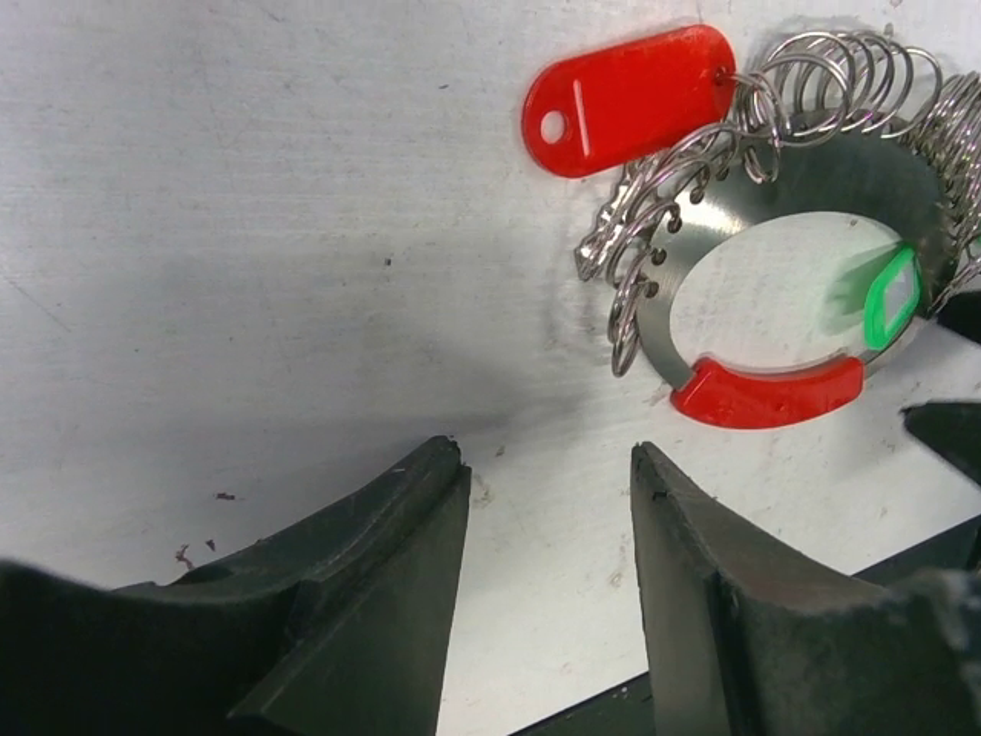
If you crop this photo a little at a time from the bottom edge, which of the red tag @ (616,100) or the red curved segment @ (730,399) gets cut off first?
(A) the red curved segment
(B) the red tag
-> A
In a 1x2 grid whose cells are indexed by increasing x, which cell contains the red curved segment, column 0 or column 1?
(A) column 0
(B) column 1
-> B
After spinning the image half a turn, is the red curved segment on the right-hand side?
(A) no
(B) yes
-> A
